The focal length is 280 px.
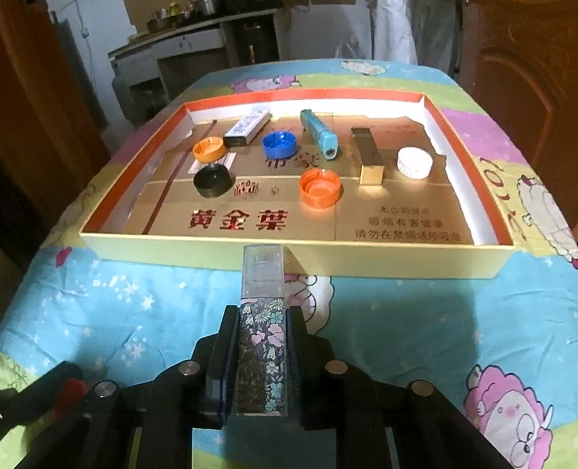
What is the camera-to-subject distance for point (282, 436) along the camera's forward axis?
10.7 centimetres

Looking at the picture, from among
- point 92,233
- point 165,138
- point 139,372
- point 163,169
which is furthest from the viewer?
point 165,138

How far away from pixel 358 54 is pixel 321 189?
1392 millimetres

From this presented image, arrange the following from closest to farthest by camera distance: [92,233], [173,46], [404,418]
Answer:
[404,418], [92,233], [173,46]

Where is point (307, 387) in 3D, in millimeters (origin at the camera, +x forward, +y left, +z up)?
(72, -6, -44)

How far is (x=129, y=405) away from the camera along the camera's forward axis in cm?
5.9

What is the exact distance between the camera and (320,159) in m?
0.23

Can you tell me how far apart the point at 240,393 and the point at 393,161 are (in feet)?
0.70

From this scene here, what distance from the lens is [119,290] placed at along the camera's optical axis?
0.17 metres

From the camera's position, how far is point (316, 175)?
0.21m

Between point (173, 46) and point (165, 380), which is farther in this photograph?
point (173, 46)

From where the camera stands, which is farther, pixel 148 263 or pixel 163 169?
pixel 163 169

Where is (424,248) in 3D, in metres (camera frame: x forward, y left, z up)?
(0.132, -0.070, -0.007)

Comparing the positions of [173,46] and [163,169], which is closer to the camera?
[163,169]

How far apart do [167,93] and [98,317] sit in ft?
6.37

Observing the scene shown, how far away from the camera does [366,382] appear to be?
0.07 metres

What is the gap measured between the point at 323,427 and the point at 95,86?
3129mm

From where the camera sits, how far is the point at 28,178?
0.20 m

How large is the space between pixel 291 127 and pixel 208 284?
0.649 feet

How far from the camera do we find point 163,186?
235 millimetres

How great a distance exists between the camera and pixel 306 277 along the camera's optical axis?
0.17 metres

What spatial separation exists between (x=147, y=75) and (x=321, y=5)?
4.323 feet

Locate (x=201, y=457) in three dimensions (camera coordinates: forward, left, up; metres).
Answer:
(0.099, 0.040, -0.110)
